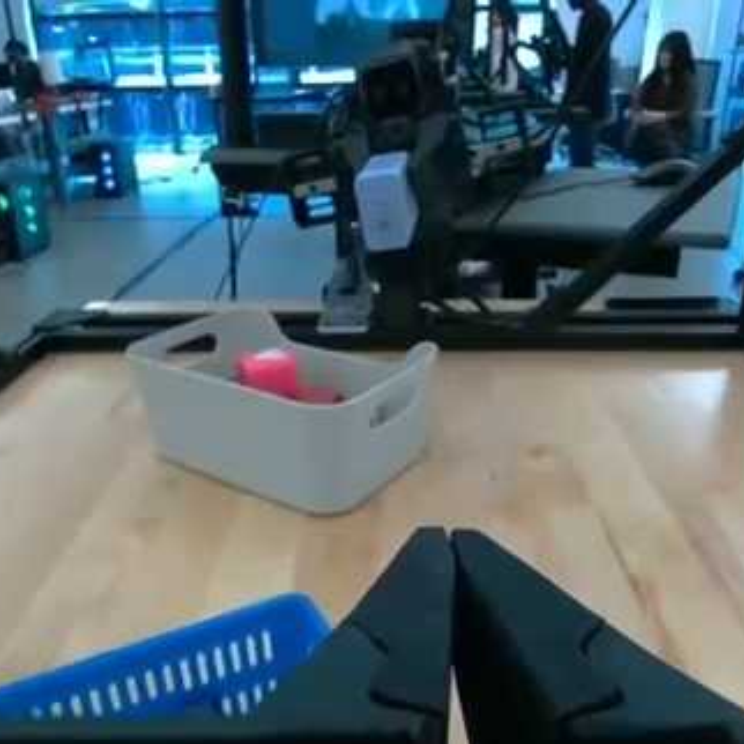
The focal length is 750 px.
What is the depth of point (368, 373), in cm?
57.6
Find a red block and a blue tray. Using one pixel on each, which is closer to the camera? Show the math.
Red block: at (264, 368), depth ≈ 55.9 cm
Blue tray: at (213, 666), depth ≈ 31.0 cm
Compare the depths: 31.0 < 55.9
Answer: blue tray
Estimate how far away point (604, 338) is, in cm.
76.1
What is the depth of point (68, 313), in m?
0.84
